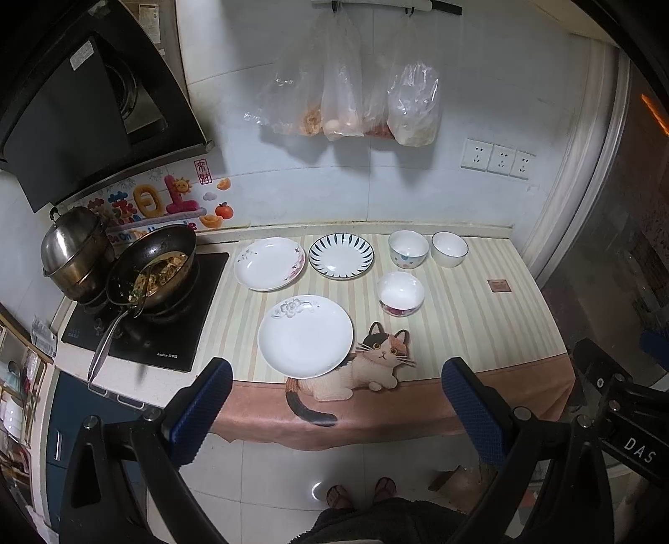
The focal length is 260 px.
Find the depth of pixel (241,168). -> Approximately 61.1 cm.
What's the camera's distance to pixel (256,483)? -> Approximately 88.1 cm.
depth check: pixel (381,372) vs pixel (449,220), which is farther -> Pixel (449,220).
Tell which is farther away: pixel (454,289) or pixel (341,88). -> Pixel (454,289).
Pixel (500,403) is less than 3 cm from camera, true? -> No.
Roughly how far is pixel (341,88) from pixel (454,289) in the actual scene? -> Approximately 55.3 cm.
